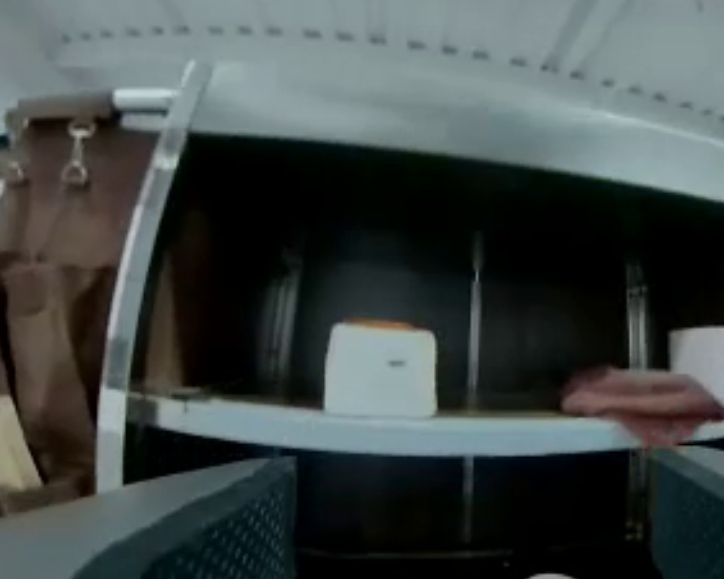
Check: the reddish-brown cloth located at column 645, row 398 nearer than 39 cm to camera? yes
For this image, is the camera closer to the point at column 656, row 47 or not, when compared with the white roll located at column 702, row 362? no
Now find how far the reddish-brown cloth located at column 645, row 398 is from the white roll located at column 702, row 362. 128 mm
